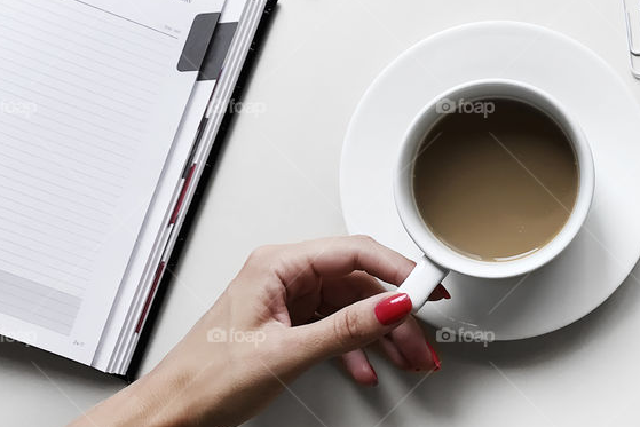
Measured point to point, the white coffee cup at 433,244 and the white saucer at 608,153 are 9.5 centimetres apart.
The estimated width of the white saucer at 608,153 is 14.2 centimetres.
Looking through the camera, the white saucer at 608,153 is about 48.1 centimetres away.
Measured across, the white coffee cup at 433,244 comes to 8.1 centimetres.
